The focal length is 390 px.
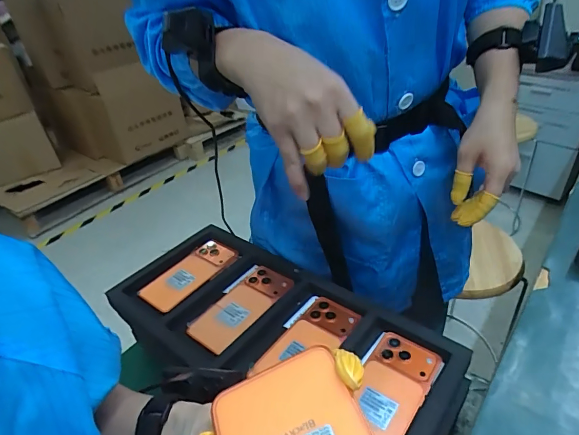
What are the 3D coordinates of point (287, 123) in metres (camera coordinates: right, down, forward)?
(-0.001, -0.076, 0.311)

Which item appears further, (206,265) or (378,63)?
(206,265)

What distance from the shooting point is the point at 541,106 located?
57.44 inches

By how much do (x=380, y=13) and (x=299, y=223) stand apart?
12.38 inches

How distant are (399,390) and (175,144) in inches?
73.82

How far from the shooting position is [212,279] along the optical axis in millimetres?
633

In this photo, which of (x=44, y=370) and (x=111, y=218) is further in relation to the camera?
(x=111, y=218)

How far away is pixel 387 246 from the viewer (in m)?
0.55

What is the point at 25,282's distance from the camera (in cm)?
21.8

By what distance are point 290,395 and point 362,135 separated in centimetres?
20.7

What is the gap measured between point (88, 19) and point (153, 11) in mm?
1377

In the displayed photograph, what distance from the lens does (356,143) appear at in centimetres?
33.4

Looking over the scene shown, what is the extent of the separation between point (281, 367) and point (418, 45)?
354 mm

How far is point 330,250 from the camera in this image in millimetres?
569

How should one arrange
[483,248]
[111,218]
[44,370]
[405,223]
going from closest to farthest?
[44,370] < [405,223] < [483,248] < [111,218]

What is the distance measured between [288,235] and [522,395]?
367mm

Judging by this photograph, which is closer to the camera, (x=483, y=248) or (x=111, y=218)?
(x=483, y=248)

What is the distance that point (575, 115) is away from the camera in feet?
4.37

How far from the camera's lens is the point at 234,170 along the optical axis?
1.90 metres

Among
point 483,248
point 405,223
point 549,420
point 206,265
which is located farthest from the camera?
point 483,248

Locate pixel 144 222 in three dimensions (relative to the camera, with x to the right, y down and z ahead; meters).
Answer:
(-0.720, 0.026, 1.937)

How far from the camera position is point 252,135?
558 mm

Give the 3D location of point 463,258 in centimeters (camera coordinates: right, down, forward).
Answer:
(27.7, 6.5, 61.3)
